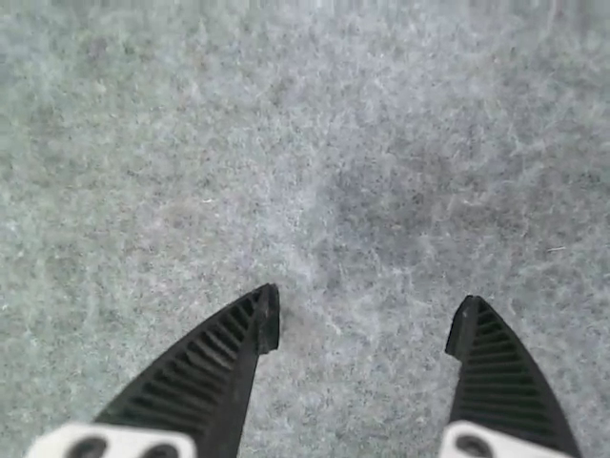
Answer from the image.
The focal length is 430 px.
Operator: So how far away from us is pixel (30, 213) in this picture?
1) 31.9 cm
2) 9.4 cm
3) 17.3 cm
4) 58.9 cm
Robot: 3) 17.3 cm
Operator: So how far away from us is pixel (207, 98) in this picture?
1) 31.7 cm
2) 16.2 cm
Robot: 2) 16.2 cm
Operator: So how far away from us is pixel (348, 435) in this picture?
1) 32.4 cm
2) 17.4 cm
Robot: 2) 17.4 cm
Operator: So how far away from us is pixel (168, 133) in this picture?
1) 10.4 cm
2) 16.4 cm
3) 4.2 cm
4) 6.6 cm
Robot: 2) 16.4 cm
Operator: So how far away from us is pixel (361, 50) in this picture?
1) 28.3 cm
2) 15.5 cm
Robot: 2) 15.5 cm
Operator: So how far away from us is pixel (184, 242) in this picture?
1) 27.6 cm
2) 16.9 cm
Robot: 2) 16.9 cm
